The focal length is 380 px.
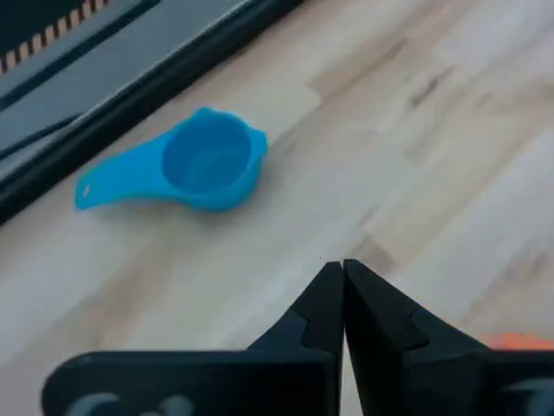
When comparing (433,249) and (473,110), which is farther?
(473,110)

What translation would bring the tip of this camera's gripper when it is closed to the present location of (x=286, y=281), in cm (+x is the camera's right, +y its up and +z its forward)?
(-1.2, -2.7, 13.4)

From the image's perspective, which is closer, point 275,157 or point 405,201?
point 405,201

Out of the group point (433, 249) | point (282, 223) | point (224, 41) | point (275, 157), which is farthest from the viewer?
point (224, 41)

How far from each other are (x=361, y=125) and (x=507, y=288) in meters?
0.149

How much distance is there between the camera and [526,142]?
0.250 m

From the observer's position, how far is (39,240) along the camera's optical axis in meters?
0.289

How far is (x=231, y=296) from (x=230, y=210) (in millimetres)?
61

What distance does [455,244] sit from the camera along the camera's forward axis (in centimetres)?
23.1

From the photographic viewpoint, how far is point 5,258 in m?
0.288

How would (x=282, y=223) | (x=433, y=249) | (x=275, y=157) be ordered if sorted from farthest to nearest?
1. (x=275, y=157)
2. (x=282, y=223)
3. (x=433, y=249)

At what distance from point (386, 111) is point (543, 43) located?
0.463ft

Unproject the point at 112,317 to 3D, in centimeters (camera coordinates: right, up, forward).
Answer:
(-10.8, -7.2, 25.4)

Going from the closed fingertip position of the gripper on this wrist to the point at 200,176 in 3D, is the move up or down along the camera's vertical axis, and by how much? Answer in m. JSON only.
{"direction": "up", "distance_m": 0.043}

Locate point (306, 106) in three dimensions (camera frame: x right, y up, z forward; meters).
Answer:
(0.024, 0.080, 0.296)

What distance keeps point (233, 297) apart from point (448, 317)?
0.133 m

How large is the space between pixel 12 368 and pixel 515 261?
0.328 meters

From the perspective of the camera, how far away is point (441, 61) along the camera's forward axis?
0.291 m

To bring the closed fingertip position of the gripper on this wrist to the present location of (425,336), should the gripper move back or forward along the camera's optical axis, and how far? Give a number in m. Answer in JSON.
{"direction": "back", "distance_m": 0.048}

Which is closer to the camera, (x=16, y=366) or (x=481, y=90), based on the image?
(x=16, y=366)

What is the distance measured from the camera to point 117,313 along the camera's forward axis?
10.00 inches

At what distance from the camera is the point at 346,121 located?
0.284 m

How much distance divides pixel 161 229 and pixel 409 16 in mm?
271

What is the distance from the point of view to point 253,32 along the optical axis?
33.0cm

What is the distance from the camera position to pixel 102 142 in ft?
1.023

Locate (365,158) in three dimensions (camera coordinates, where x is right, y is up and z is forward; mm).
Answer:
(64, 35, 268)

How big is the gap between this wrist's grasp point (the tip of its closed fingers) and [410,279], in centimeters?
13.8
